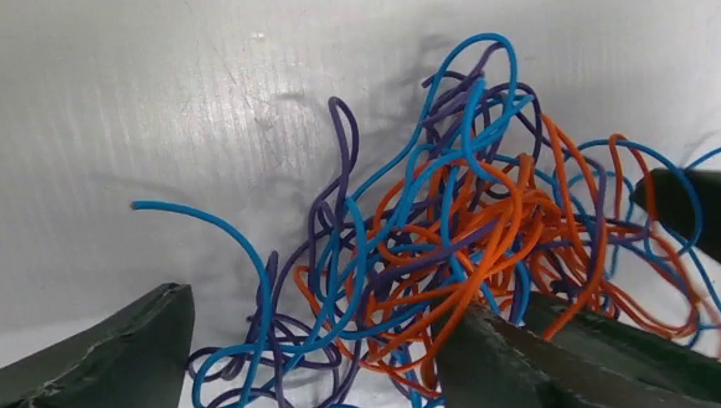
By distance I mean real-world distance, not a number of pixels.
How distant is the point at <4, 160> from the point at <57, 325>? Approx. 4.8 cm
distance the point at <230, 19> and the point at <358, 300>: Approx. 8.6 cm
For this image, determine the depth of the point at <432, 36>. Approx. 17.4 cm
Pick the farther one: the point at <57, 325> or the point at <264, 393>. The point at <264, 393>
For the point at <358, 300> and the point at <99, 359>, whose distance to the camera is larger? The point at <358, 300>
